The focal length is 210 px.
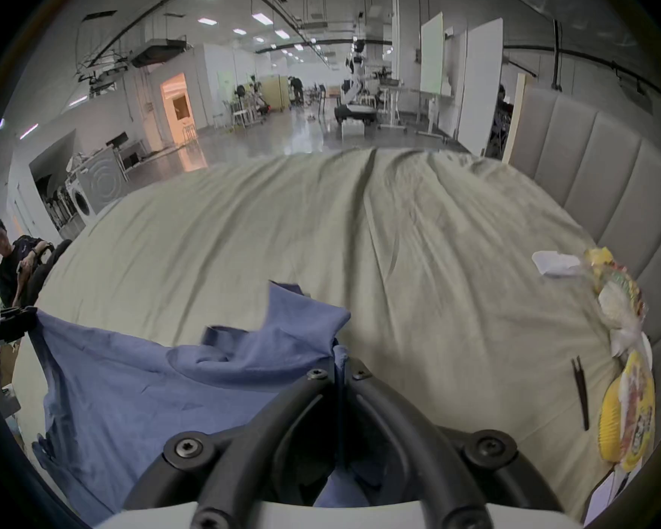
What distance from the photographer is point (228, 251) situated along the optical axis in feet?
1.014

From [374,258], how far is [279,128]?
4.452 meters

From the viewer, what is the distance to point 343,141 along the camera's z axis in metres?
2.560

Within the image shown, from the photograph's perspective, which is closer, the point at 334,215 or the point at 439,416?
the point at 439,416

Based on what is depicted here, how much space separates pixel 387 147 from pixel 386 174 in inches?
87.80

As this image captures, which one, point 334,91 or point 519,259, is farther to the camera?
point 334,91

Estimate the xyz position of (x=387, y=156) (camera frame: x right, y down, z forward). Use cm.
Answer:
(16.3, -31.5, 55.4)

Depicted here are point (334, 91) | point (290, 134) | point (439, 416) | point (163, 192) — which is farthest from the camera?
point (334, 91)

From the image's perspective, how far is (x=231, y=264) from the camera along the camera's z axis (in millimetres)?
290

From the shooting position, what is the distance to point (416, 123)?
3379mm

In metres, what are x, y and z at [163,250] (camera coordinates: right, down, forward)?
(-0.323, -0.029, 0.332)

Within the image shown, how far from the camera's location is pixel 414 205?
361mm

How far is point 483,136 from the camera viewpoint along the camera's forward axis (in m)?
1.663

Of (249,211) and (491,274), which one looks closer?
(491,274)

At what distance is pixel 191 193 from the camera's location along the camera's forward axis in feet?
1.651

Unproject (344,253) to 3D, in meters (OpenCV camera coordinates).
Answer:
(0.018, -0.015, 0.286)

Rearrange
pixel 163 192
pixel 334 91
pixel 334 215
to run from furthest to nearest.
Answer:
1. pixel 334 91
2. pixel 163 192
3. pixel 334 215

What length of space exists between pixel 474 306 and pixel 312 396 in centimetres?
22.5

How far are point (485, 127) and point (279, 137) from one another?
3.034 m

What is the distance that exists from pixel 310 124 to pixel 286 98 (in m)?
3.059

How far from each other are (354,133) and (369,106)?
0.964m

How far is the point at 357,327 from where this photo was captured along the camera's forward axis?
0.213 m

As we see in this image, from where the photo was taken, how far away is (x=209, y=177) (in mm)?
567
